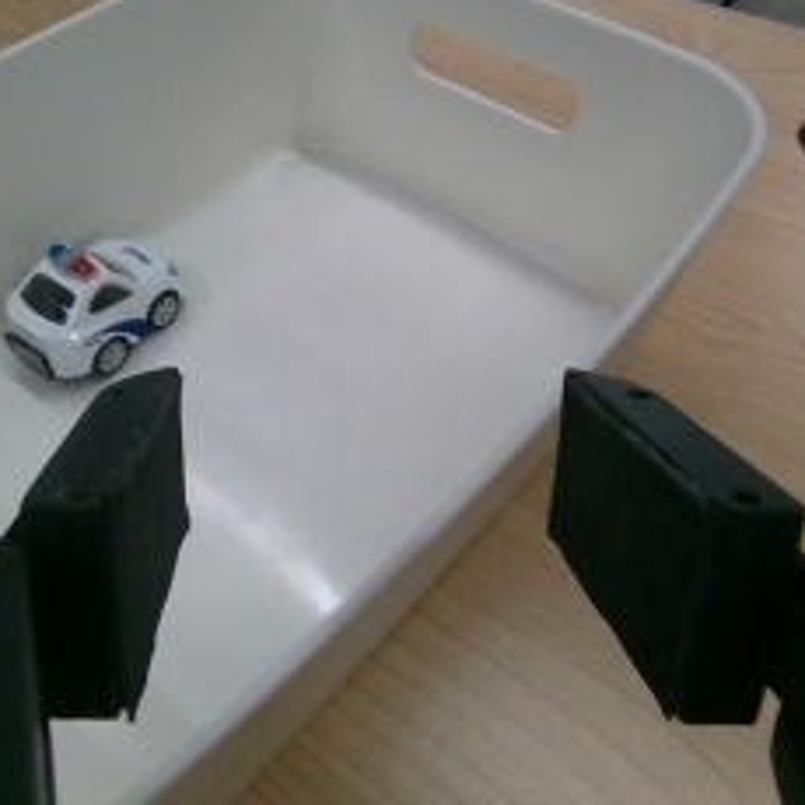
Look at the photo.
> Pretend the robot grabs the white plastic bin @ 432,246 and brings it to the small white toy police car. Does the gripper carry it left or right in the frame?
Left
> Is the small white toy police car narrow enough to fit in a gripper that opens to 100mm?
Yes
